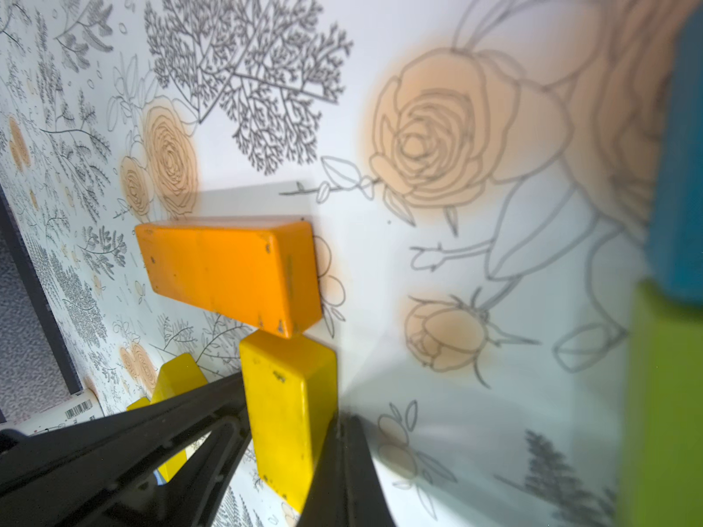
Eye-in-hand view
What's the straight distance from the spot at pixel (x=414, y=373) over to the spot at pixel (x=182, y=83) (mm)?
~111 mm
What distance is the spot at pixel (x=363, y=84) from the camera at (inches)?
~2.5 in
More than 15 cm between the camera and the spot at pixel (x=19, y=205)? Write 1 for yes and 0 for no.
1
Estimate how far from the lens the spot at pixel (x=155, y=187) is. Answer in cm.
~12.7 cm
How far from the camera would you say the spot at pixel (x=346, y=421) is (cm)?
~9.1 cm
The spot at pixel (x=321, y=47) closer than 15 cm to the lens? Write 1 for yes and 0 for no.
1
